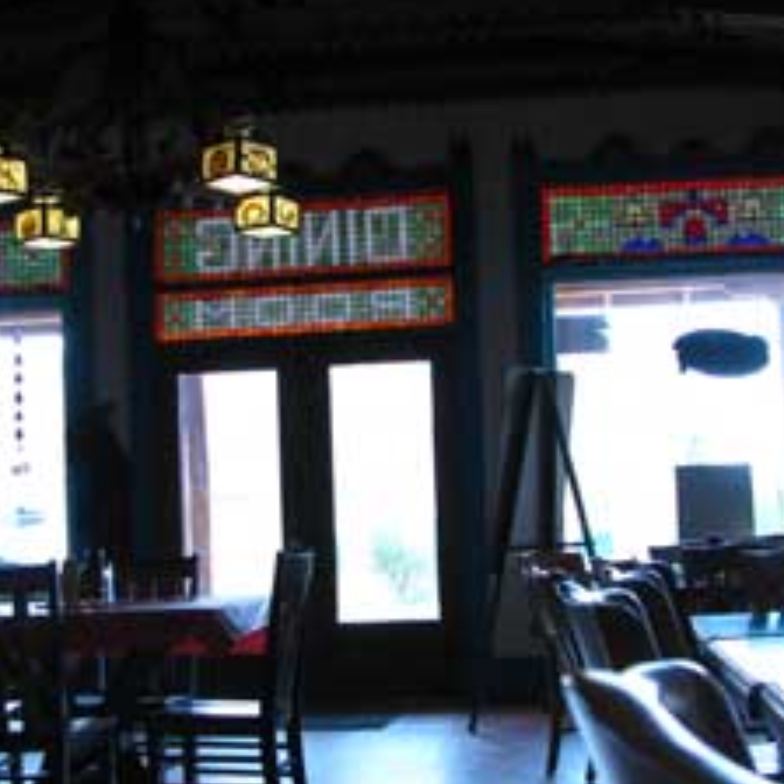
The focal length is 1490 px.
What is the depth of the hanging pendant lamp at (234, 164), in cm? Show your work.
Endpoints: (200, 164), (278, 164)
Physical size ≈ 29.3 cm
Size in the image = 278 − 200 = 78 px
Depth = focal length × physical size / size in the image = 1490 × 29.3 / 78 = 559.7 cm
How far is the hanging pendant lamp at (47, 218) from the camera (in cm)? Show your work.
Endpoints: (14, 221), (81, 221)
Physical size ≈ 26.4 cm
Size in the image = 81 − 14 = 67 px
Depth = focal length × physical size / size in the image = 1490 × 26.4 / 67 = 587.1 cm
